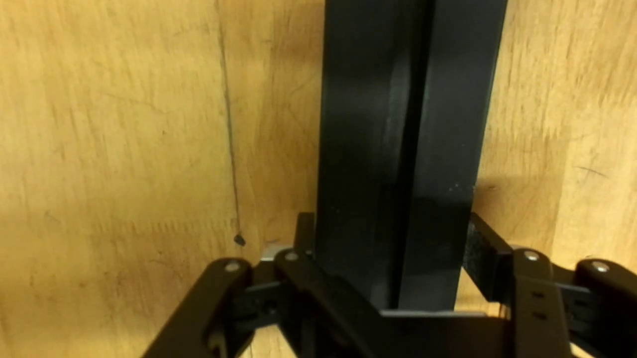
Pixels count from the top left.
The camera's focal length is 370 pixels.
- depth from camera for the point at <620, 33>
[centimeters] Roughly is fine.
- 15cm.
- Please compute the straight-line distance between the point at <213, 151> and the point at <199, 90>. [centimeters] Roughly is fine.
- 3cm.
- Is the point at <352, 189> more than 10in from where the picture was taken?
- No.
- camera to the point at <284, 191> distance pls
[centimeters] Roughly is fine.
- 17cm.
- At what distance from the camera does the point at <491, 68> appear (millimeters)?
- 129mm.
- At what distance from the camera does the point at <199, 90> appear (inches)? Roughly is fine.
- 6in.
